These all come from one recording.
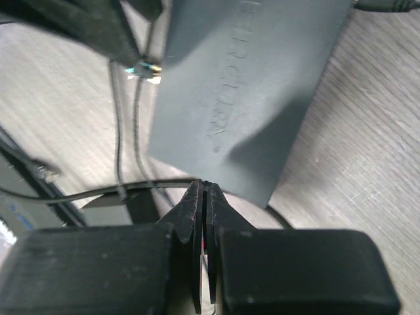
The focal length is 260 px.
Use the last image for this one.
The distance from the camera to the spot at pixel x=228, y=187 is 180 millimeters.
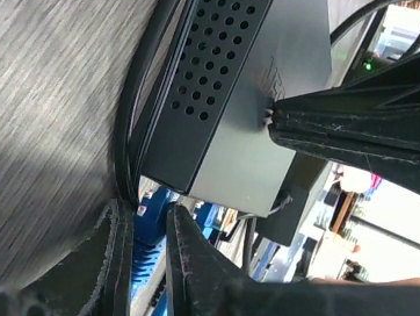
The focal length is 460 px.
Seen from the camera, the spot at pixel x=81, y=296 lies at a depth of 71 millimeters.
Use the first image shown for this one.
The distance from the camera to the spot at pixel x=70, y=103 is 248 millimeters.
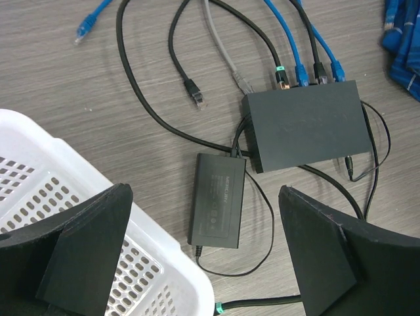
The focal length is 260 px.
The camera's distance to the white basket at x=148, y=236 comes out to 214 millimeters.
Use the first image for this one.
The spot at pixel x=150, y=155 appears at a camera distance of 198 millimeters.
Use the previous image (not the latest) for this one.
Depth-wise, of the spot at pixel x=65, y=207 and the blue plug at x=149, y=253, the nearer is the spot at pixel x=65, y=207.
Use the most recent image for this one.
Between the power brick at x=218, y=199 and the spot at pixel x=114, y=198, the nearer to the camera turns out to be the spot at pixel x=114, y=198.
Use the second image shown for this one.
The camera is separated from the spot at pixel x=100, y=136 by 126 millimeters.
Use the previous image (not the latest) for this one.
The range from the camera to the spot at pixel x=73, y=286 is 77 millimeters.
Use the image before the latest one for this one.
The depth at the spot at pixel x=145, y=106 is 139 millimeters.
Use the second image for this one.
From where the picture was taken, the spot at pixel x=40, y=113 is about 100 millimeters away.
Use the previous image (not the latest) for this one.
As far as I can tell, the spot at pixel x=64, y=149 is 113 millimeters from the camera.
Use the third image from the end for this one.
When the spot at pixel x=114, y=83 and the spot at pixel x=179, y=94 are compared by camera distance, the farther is the spot at pixel x=114, y=83.
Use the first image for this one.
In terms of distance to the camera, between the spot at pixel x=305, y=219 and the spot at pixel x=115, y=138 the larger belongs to the spot at pixel x=115, y=138.
